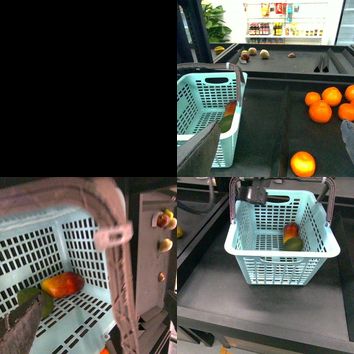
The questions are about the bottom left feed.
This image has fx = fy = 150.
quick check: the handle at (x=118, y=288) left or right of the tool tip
right

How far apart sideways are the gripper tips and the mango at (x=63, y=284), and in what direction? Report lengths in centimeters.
left 7.4

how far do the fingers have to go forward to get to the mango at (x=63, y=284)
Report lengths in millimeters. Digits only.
222

